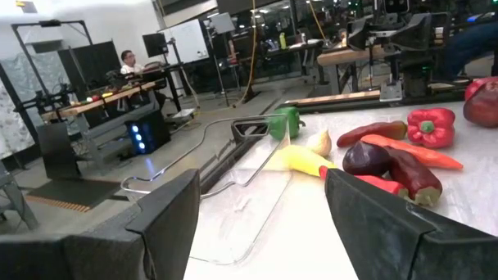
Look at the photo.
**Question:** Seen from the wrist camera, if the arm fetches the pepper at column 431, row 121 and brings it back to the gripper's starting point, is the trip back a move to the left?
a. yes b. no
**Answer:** a

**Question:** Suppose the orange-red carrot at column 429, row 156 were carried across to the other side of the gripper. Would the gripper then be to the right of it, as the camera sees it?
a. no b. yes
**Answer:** b

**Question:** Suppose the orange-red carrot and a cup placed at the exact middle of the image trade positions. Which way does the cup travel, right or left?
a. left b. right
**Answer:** b

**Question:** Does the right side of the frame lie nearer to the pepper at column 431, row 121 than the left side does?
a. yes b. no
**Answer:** a

